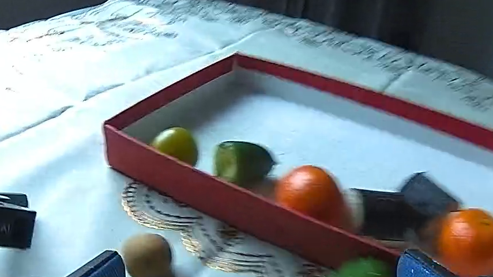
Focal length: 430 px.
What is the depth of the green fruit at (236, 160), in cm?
28.2
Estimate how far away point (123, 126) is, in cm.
29.8
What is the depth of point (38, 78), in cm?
40.3
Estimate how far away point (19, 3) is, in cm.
80.5
